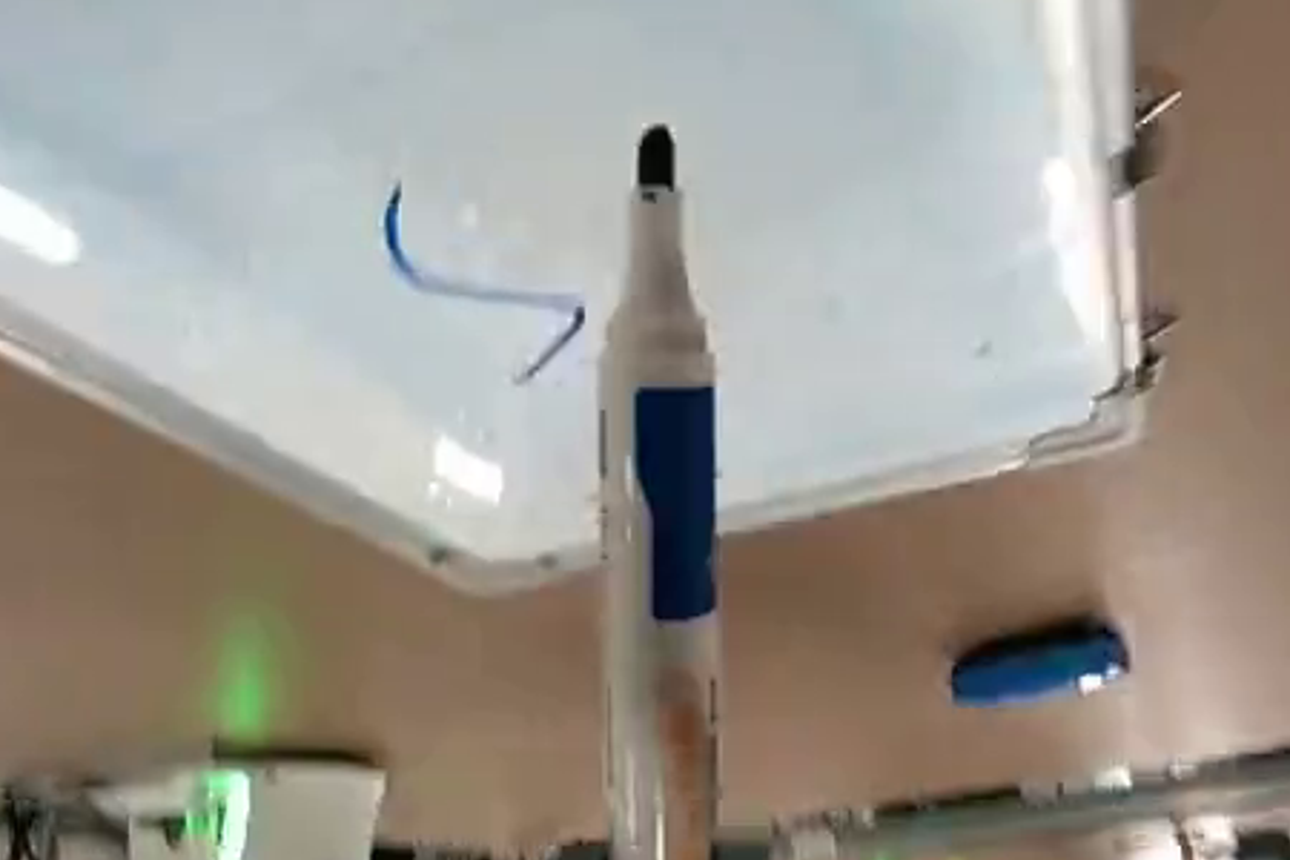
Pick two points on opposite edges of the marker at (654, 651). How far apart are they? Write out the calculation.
True size: about 1.4 cm
Opposite edges: (604, 652), (719, 651)
Size in the image = sqrt((719 - 604)^2 + (652 - 651)^2) = 115 px
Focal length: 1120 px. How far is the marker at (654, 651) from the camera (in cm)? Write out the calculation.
Depth = focal length * true size / size in the image = 1120 * 1.4 / 115 = 13.6 cm
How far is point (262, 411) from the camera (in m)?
0.36
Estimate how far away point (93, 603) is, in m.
0.52
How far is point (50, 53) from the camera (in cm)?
21.5
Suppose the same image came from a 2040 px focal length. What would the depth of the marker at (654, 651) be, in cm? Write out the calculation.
Depth = focal length * true size / size in the image = 2040 * 1.4 / 115 = 24.8 cm
